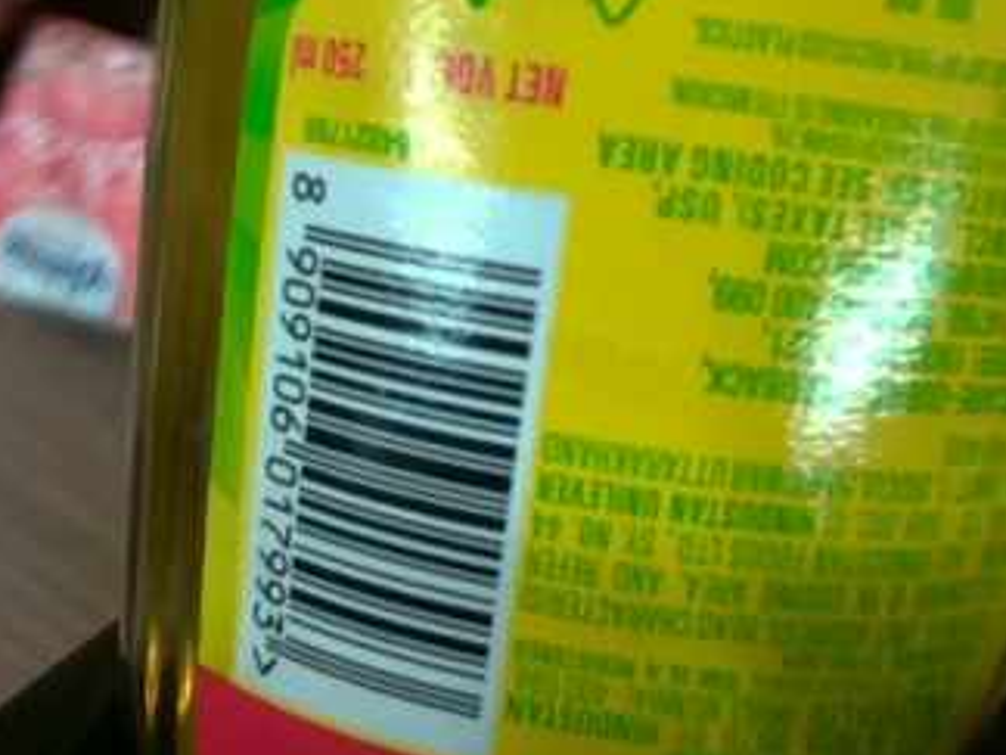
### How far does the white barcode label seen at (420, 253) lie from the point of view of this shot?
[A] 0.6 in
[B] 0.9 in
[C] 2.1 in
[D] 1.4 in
C

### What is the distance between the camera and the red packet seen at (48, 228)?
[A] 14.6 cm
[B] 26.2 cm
B

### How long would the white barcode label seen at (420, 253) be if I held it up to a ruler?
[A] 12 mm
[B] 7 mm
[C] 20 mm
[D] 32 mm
D

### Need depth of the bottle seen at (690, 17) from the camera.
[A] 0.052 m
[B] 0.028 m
A

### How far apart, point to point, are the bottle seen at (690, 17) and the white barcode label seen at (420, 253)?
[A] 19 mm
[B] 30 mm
A

